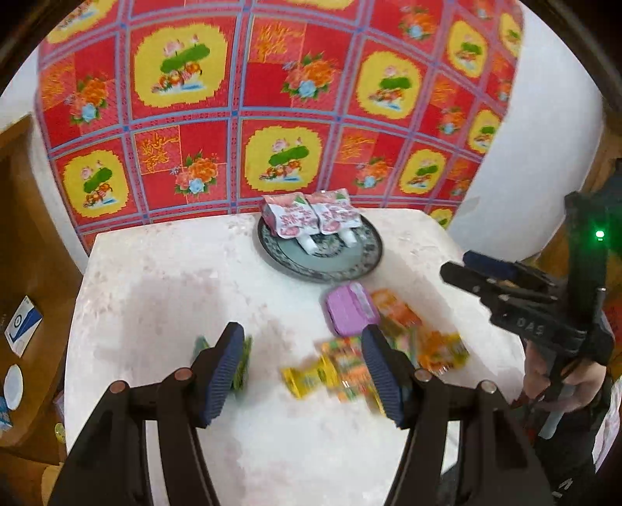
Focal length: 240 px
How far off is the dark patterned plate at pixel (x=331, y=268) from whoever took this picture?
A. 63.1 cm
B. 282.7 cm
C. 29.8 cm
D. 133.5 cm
C. 29.8 cm
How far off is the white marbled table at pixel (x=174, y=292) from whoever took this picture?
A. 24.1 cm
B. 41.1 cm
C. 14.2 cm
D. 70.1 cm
A. 24.1 cm
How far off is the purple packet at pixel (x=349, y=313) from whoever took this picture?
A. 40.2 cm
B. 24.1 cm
B. 24.1 cm
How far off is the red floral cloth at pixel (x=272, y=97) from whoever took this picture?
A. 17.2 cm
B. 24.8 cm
B. 24.8 cm
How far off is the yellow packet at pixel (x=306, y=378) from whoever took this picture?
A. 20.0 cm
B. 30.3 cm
A. 20.0 cm
